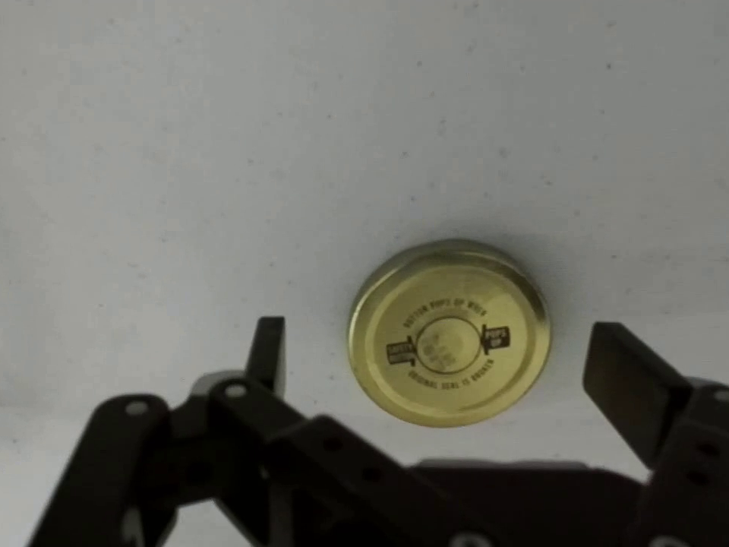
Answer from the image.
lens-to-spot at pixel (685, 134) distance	0.170 m.
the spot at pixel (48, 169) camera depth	0.167 m.
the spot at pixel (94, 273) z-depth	0.181 m.
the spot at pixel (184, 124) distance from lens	0.164 m.
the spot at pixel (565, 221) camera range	0.179 m.
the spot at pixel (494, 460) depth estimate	0.212 m.
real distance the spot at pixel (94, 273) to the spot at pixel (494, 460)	0.158 m.
